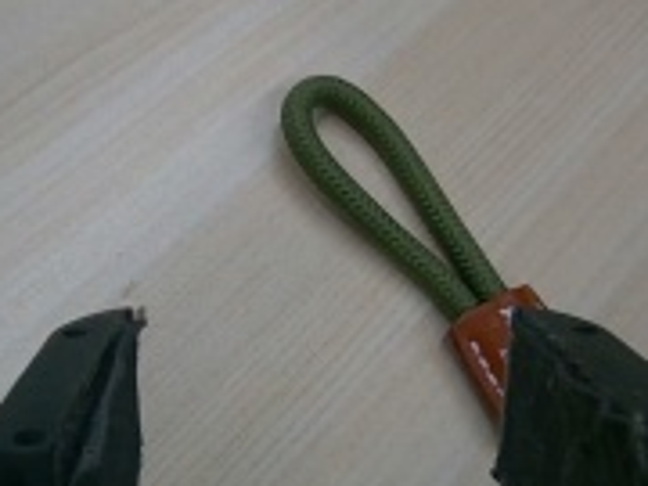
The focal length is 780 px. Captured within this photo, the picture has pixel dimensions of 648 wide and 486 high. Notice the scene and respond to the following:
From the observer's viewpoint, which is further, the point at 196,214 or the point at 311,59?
the point at 311,59

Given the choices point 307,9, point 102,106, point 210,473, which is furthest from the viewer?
point 307,9

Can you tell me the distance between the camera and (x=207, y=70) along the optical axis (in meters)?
0.19

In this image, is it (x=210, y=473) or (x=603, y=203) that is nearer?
(x=210, y=473)

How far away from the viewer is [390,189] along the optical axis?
18.9 centimetres

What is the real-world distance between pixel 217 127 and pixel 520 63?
82 millimetres

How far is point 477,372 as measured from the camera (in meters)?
0.17

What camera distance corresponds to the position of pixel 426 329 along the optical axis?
0.588 ft

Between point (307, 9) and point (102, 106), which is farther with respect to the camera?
point (307, 9)

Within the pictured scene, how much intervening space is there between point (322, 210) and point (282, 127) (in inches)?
0.82

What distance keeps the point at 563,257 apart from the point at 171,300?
95 mm

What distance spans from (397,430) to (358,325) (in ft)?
0.08

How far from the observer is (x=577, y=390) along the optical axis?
0.277ft

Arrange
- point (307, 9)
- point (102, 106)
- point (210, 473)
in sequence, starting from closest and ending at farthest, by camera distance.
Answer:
point (210, 473) < point (102, 106) < point (307, 9)

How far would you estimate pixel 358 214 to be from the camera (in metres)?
0.18

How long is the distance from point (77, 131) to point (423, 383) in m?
0.10

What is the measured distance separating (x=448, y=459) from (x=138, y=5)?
127 mm

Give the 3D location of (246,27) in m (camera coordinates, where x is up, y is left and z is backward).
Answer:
(0.052, 0.019, -0.193)

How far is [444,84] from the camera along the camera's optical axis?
0.20 m

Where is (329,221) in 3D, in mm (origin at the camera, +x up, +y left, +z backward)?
(5, -1, -182)

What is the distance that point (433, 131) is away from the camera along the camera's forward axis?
0.646 feet

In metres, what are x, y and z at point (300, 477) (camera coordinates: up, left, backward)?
(-0.049, 0.005, -0.161)

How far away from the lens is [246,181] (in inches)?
7.09
